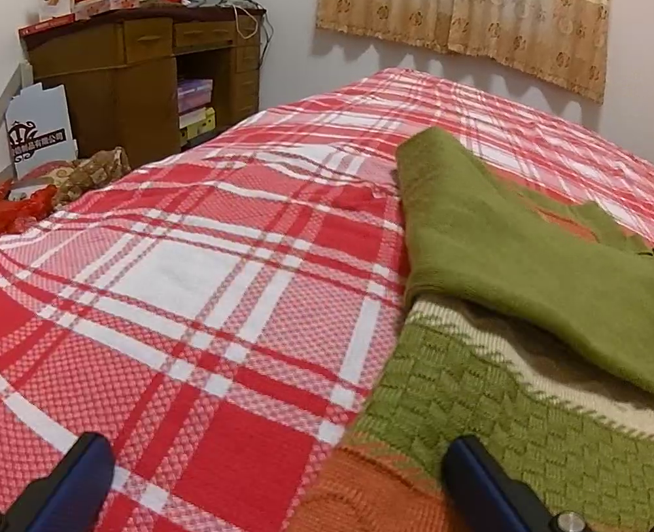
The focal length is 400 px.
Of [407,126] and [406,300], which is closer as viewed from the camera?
[406,300]

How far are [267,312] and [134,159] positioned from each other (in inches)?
59.37

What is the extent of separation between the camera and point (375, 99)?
0.57 m

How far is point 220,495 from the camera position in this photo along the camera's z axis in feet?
0.29

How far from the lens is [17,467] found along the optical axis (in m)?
0.08

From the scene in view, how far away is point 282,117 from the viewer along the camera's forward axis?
0.43 metres

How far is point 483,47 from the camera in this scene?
168.0 centimetres

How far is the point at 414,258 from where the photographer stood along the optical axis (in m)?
0.16

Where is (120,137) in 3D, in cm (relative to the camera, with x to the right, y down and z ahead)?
(-73.8, -50.4, 128.8)

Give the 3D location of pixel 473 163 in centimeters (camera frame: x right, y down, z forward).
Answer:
(9.3, -6.7, 23.8)

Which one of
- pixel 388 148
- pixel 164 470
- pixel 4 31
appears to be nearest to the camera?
pixel 164 470

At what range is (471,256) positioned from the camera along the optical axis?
160mm

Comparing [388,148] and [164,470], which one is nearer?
[164,470]

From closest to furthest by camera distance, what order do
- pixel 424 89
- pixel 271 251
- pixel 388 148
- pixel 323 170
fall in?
pixel 271 251 → pixel 323 170 → pixel 388 148 → pixel 424 89

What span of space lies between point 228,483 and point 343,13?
2.22 meters

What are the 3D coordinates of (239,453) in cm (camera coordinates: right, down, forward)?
(-2.4, 5.2, 10.0)

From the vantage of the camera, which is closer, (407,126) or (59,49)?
(407,126)

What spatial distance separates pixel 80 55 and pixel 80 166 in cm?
45.4

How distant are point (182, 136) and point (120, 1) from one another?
0.77 meters

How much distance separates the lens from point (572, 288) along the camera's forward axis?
16.4cm

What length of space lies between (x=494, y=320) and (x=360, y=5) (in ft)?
6.99

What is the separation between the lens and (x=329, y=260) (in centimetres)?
17.6

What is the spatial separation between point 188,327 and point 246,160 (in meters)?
0.16
